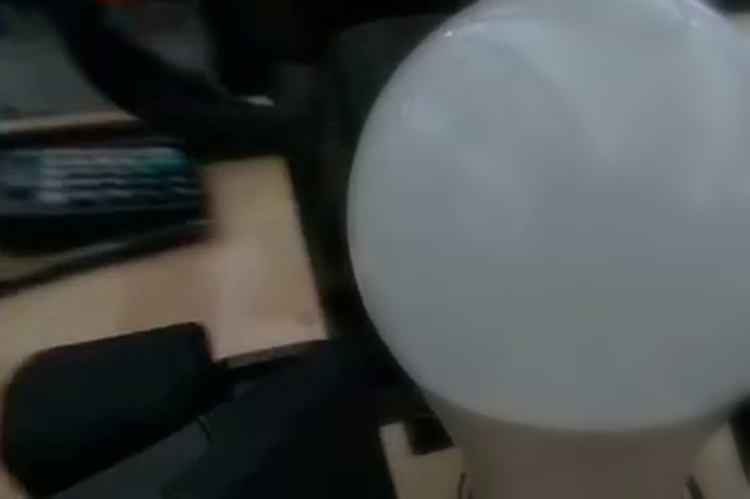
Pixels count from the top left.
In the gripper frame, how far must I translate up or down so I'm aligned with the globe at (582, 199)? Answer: Target offset 34 mm up.
